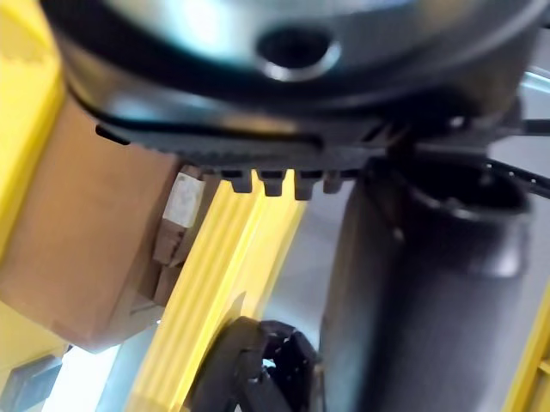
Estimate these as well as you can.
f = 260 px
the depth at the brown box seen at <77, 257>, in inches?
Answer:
It's roughly 21 inches from the lens.
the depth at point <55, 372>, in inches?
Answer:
It's roughly 28 inches from the lens.
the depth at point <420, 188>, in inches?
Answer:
It's roughly 2 inches from the lens.
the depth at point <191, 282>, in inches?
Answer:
It's roughly 11 inches from the lens.
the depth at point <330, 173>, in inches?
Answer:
It's roughly 4 inches from the lens.
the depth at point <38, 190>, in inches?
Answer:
It's roughly 21 inches from the lens.
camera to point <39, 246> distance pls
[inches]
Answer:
Estimated at 22 inches.
